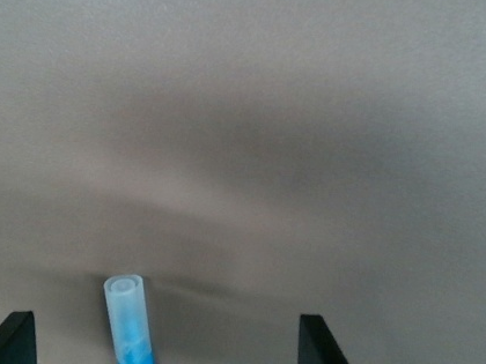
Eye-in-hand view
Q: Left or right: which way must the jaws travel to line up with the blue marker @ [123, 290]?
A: Left.
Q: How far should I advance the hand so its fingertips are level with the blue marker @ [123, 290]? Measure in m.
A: Roughly 0.019 m.
